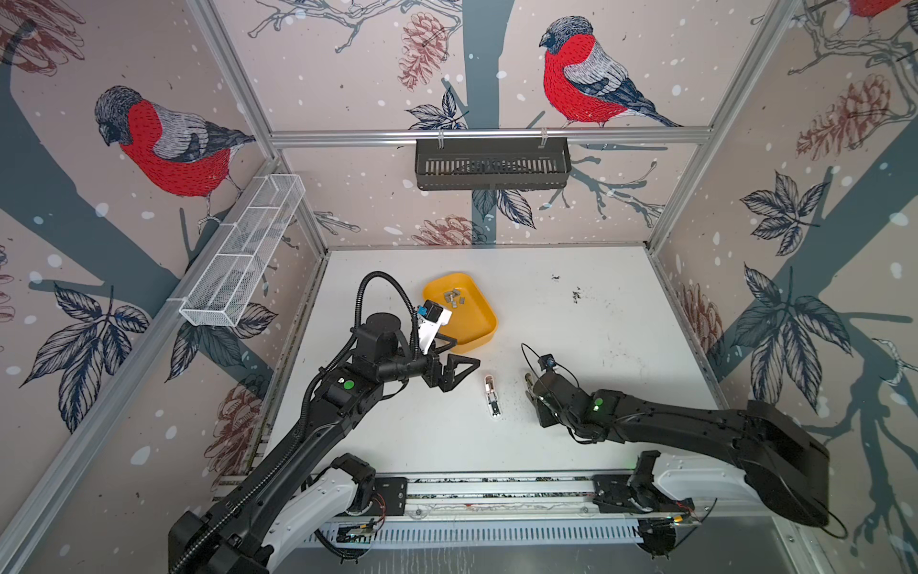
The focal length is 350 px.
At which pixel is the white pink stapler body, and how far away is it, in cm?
(493, 400), 86.7 cm
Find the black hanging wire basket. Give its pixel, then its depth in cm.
(542, 163), 95.3 cm
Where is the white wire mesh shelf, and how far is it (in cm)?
(216, 300), 70.7 cm
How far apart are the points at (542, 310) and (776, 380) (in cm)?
55.7
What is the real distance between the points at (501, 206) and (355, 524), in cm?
93.7
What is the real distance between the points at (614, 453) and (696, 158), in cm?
83.2
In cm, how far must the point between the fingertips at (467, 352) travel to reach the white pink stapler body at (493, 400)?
23.1
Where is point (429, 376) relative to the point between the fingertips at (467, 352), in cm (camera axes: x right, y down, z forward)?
-6.8, 2.7, -7.7
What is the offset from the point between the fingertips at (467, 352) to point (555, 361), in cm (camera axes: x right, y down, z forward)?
19.8, 3.7, 7.5
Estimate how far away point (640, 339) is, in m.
0.995
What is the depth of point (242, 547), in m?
0.393
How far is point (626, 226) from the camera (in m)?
1.224
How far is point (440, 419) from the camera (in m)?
0.855
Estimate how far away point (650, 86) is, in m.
0.877
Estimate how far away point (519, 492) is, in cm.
76.4
